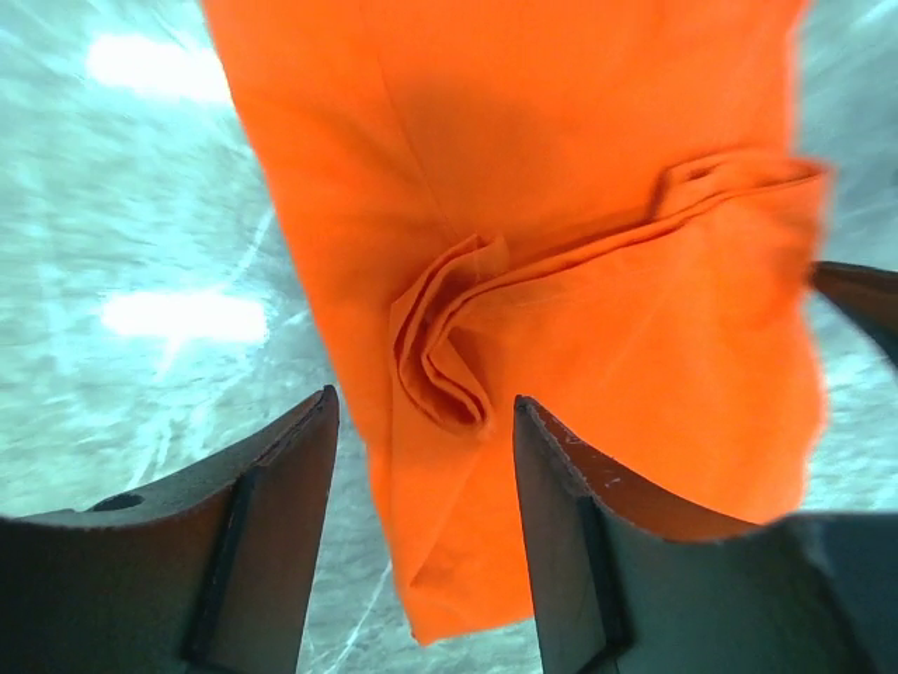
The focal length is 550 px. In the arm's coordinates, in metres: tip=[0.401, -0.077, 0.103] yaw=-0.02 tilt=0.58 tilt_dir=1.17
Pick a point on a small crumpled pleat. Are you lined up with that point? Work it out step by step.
Small crumpled pleat: at (442, 353)
Spot straight below the gripper: (390, 327)
Gap right in the image ≈ 0.019 m
Gap up in the image ≈ -0.009 m
Image right, in the arm's axes = (cos(yaw), sin(yaw)) = (cos(-0.02), sin(-0.02)) = (1.000, -0.020)
Image up, in the arm's axes = (-sin(yaw), cos(yaw)) = (0.020, 1.000)
Move = gap right × image right + gap up × image up = 0.019 × (1.000, -0.020) + (-0.009) × (0.020, 1.000) = (0.019, -0.009) m
Target = tip + move = (0.401, -0.077) + (0.019, -0.009) = (0.420, -0.086) m
Distance to move = √(0.019² + (-0.009)²) = 0.021 m
Lined up (within 0.02 m)? 0.021 ≥ 0.02, so no
